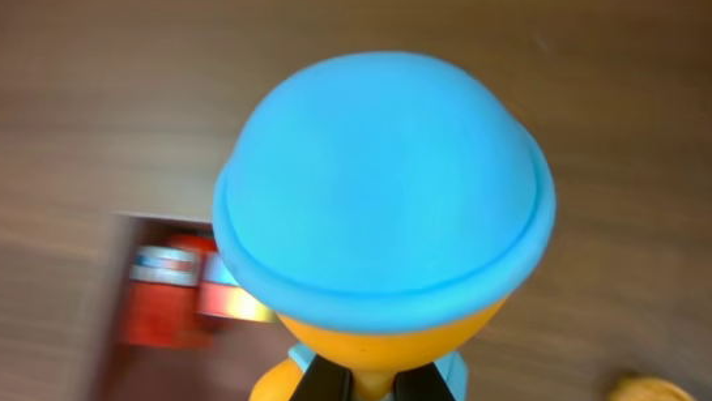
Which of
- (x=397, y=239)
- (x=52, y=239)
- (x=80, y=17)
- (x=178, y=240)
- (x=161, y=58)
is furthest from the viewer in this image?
(x=80, y=17)

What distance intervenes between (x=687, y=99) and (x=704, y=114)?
0.019 metres

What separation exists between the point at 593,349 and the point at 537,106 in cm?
21.6

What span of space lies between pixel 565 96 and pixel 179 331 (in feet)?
1.289

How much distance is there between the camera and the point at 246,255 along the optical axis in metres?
0.063

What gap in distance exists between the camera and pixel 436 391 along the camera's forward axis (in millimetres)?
64

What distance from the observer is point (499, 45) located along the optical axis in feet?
1.337

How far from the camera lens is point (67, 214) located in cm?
45.4

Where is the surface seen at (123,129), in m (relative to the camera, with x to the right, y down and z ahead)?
(-0.251, -0.077, 0.466)

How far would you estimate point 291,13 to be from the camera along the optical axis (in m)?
0.461

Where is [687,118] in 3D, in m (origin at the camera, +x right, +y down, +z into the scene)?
(0.296, -0.073, 0.358)

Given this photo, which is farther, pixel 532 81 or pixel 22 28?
pixel 22 28

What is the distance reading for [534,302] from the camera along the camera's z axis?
1.143 ft

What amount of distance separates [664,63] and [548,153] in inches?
5.52

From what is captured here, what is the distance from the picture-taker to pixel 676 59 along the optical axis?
0.371m

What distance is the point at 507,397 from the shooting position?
0.337 meters

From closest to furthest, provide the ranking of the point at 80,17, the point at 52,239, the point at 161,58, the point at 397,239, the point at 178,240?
the point at 397,239 → the point at 178,240 → the point at 52,239 → the point at 161,58 → the point at 80,17

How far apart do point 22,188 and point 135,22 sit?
0.728ft

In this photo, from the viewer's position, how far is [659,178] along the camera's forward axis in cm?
35.2

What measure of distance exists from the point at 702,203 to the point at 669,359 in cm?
13.3

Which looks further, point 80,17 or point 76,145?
point 80,17

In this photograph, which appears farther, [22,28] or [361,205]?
[22,28]

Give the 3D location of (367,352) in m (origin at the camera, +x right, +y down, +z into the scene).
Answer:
(0.002, 0.022, 0.061)
